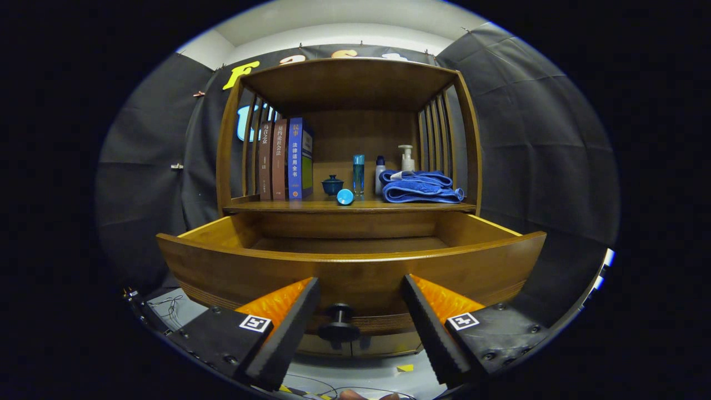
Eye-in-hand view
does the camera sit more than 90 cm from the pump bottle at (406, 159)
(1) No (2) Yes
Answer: (1) No
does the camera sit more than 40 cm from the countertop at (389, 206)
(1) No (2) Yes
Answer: (1) No
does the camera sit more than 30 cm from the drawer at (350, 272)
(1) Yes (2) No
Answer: (2) No
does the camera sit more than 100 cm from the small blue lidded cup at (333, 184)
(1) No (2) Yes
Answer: (1) No
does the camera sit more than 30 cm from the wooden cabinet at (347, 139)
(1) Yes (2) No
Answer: (1) Yes
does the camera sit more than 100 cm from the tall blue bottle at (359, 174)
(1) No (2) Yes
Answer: (1) No
